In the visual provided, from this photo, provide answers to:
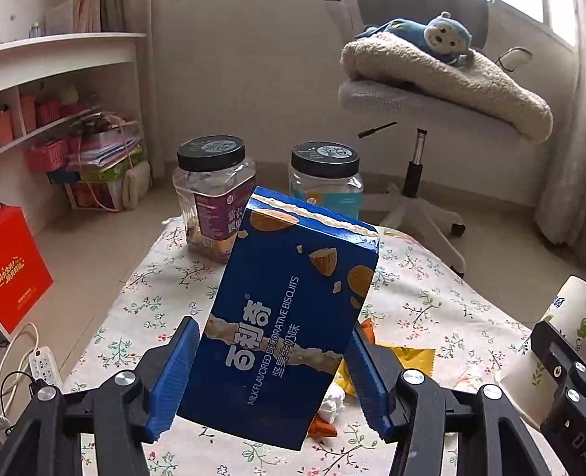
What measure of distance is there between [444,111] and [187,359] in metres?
0.65

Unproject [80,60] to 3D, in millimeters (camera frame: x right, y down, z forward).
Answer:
(-675, -600, 604)

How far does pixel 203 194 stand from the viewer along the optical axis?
0.35 m

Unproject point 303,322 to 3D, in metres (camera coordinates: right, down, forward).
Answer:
(0.004, 0.031, 0.101)

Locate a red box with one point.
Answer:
(4,269)

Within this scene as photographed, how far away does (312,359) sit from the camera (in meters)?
0.10

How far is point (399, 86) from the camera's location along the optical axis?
1.833 ft

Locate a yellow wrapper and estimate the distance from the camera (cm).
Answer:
(410, 357), 27.4 cm

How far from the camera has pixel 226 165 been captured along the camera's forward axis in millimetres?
343

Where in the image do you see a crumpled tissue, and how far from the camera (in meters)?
(333, 403), 0.221 meters

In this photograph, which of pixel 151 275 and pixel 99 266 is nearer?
pixel 151 275

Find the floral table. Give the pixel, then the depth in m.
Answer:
[164, 287], 0.363 m

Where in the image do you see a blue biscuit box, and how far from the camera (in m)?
(289, 315), 0.101 m

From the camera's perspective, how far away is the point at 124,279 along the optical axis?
0.73 meters

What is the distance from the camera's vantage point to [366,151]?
120.7cm

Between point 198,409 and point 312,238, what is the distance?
82 mm

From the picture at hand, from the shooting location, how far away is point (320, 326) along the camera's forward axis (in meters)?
0.10

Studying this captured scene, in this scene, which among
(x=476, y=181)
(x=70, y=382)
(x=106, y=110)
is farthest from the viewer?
(x=476, y=181)

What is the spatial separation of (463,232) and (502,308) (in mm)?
418

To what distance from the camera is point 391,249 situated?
454mm

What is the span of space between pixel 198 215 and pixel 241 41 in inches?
38.92

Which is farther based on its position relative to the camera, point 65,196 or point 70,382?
point 65,196
